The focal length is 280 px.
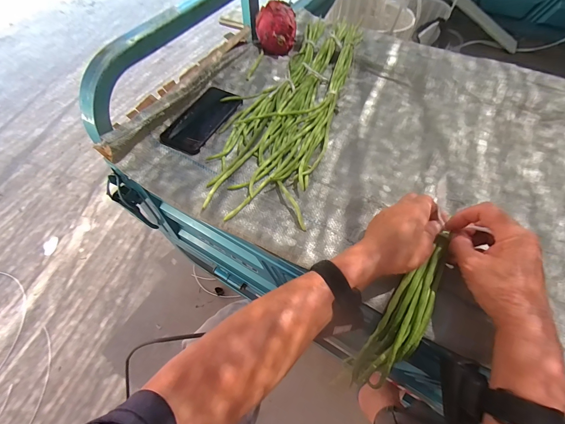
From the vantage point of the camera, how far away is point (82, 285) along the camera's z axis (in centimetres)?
120.0

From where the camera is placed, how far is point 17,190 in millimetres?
1407

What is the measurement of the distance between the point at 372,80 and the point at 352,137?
21.0cm

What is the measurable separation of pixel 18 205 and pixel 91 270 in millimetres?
562

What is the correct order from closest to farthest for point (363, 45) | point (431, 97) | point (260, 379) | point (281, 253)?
point (260, 379) → point (281, 253) → point (431, 97) → point (363, 45)

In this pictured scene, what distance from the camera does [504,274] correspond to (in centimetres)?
29.3

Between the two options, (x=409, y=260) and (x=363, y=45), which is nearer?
(x=409, y=260)

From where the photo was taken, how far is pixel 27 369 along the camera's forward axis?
1.035m

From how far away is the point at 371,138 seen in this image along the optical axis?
20.69 inches

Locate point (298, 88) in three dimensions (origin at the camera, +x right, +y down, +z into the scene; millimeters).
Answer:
(32, -259, 593)

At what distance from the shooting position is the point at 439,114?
569 mm

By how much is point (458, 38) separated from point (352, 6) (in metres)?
0.508

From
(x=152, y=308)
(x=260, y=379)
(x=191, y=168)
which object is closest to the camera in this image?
(x=260, y=379)

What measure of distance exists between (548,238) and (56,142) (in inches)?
86.06

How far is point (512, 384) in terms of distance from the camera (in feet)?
0.856

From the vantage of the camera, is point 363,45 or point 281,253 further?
point 363,45

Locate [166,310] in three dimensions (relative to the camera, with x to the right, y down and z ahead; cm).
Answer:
(-49.4, 42.0, 119.2)

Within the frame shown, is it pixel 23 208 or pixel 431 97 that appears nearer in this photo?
pixel 431 97

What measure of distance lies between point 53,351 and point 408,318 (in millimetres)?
1339

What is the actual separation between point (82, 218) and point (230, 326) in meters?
1.457

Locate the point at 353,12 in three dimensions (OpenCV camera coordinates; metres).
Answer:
(0.260, -0.734, 1.049)

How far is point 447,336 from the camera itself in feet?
1.108

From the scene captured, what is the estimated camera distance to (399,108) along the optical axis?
58.3 centimetres
